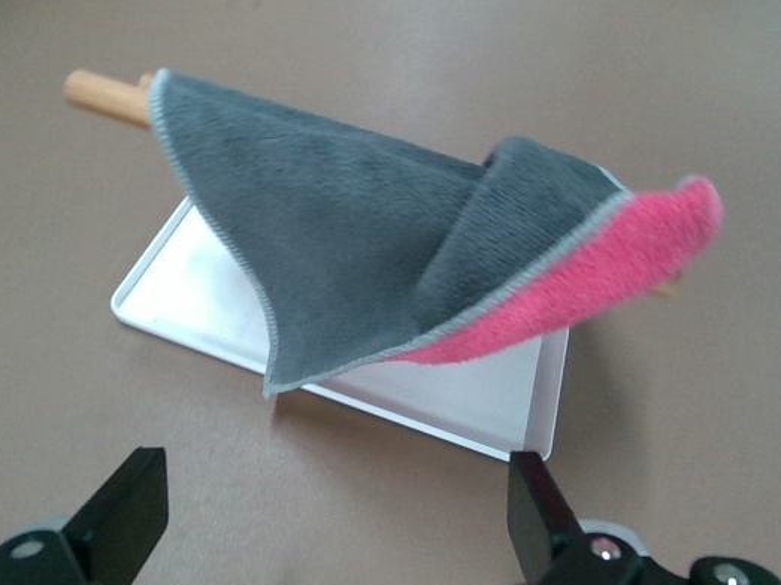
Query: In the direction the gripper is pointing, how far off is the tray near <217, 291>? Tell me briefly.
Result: Something like 16.2 centimetres.
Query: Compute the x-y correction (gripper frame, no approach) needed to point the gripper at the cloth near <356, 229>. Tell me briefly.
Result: Move the gripper 0.3 centimetres right and 6.3 centimetres up.
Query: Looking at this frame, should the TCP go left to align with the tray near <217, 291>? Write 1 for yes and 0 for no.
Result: 1
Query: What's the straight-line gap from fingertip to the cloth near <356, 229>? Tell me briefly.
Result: Close to 8.7 centimetres.
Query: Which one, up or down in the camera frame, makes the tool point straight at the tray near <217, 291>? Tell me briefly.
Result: Up, in the camera frame.
